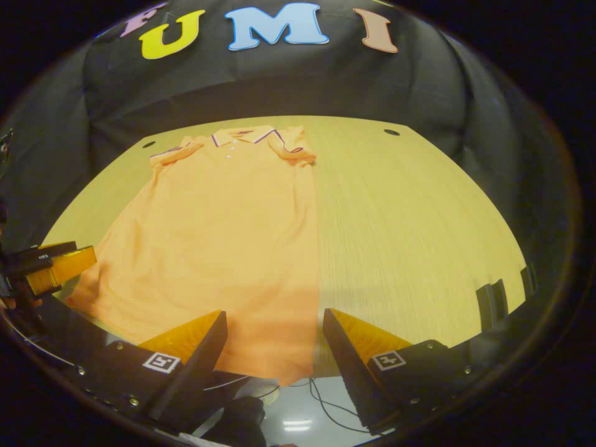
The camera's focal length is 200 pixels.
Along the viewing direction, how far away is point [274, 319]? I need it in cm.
15.7 cm

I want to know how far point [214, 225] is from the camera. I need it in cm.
23.8 cm

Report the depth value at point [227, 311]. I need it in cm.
15.8 cm

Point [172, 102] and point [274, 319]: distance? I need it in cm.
88.9 cm

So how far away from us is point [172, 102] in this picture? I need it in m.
0.529 m

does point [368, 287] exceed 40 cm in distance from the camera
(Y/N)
N

